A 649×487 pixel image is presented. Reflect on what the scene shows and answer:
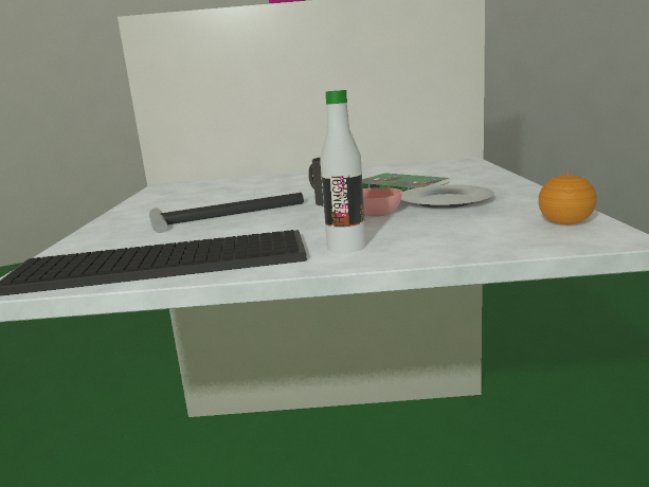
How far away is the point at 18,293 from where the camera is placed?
0.73m

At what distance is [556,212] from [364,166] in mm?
796

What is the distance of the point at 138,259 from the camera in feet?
2.58

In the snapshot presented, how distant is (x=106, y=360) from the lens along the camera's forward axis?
222.3 centimetres

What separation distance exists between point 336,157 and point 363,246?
14.2 centimetres

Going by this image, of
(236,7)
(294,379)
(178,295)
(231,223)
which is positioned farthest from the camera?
(294,379)

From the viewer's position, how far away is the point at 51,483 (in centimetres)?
152.6

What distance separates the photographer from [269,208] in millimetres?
1107

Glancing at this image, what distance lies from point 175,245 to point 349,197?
0.29m

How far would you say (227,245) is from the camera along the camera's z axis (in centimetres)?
82.2

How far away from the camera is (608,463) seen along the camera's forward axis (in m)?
1.43

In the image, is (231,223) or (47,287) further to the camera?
(231,223)

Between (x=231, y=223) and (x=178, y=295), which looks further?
(x=231, y=223)

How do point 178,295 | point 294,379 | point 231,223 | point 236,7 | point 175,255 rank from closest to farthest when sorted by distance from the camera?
point 178,295
point 175,255
point 231,223
point 236,7
point 294,379

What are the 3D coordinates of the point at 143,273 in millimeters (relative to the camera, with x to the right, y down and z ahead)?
(-252, 42, 744)

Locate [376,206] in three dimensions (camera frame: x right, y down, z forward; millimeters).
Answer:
(93, -65, 958)

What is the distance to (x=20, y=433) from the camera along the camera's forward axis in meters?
1.77

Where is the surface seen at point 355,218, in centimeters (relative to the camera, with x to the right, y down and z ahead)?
(4.5, -3.6, 78.3)

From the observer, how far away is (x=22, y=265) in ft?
2.64

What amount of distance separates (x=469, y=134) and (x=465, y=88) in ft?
0.43

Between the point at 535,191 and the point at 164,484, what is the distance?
1.24 metres

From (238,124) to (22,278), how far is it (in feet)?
2.90
